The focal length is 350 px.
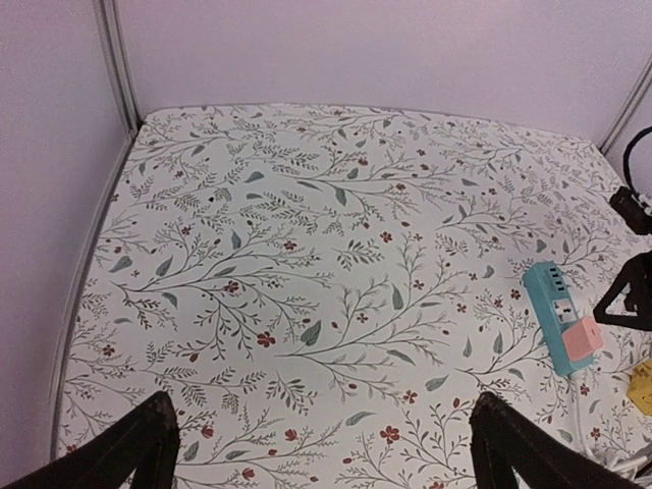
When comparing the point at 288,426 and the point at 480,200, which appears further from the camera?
the point at 480,200

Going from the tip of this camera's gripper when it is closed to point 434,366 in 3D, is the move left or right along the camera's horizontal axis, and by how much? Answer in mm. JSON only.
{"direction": "right", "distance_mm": 123}

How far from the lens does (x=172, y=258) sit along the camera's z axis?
15.89 inches

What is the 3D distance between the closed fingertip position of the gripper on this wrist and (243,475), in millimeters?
255

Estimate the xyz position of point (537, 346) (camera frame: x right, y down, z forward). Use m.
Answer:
(0.275, 0.139, 0.374)

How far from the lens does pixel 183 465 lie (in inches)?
10.42

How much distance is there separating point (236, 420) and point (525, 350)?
34.6 cm

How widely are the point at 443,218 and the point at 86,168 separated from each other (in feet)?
1.792

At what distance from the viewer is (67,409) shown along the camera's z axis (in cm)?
27.2

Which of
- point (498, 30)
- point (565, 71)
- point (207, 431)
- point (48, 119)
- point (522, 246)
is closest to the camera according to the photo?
point (207, 431)

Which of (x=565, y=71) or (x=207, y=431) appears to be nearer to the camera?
(x=207, y=431)

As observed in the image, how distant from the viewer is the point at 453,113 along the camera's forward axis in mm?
681

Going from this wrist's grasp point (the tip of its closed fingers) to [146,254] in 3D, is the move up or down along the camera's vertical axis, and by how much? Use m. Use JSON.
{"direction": "up", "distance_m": 0.033}

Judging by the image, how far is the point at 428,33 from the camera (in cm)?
53.2

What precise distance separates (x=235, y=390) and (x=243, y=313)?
0.289ft

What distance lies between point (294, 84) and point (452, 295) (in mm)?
460

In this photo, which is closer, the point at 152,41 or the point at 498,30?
the point at 152,41

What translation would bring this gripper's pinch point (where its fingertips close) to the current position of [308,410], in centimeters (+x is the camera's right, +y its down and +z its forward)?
(-1.5, 11.6, 22.3)

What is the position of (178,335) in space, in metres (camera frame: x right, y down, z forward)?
(-0.157, 0.105, 0.345)

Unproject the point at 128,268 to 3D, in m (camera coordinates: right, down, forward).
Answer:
(-0.242, 0.037, 0.386)

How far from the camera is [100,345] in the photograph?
322mm

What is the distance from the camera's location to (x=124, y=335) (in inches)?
13.19

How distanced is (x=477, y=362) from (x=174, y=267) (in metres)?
0.377

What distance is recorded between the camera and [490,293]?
1.372 ft

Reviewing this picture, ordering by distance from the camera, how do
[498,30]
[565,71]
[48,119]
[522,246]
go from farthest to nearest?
[565,71], [498,30], [522,246], [48,119]

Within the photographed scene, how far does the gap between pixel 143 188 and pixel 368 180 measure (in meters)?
0.341

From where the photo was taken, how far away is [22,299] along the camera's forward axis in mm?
280
